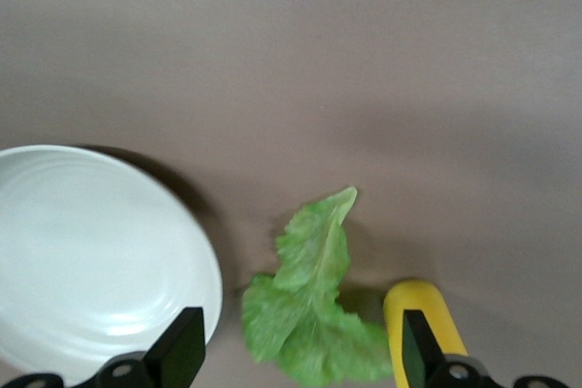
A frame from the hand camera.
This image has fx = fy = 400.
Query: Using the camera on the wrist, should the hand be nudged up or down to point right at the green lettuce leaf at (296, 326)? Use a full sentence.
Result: From the wrist cam's viewpoint, getting the tool on the green lettuce leaf means going down.
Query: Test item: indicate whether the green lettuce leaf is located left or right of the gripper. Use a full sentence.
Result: The green lettuce leaf lies to the gripper's left.
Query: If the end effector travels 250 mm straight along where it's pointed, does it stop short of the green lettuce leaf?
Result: No.
